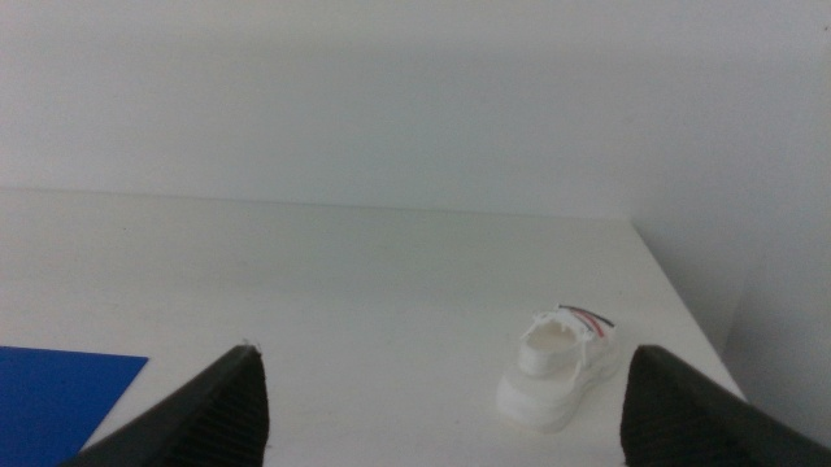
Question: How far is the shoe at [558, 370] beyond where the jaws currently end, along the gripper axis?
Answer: About 21.0 centimeters

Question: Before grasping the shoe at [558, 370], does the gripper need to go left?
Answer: No

